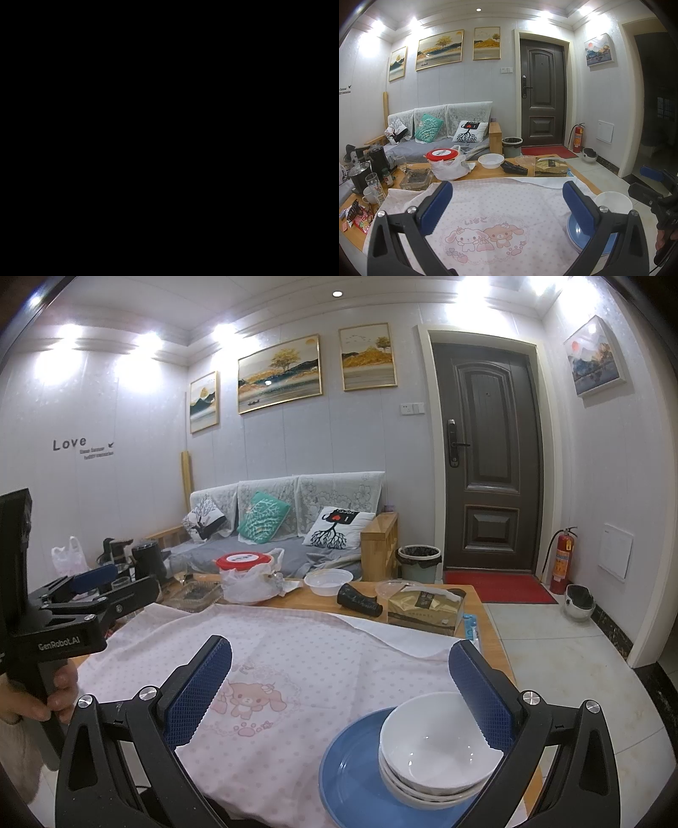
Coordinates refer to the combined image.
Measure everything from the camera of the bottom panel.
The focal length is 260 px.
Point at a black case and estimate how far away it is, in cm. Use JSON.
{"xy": [360, 601], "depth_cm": 57.0}
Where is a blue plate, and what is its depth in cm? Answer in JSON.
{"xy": [355, 782], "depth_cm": 19.2}
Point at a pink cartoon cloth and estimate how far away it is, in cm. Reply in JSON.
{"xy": [296, 658], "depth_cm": 42.5}
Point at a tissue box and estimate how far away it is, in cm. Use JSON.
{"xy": [424, 607], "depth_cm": 46.4}
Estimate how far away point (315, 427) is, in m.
1.668
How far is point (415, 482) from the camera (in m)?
1.592
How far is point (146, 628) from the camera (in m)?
0.499
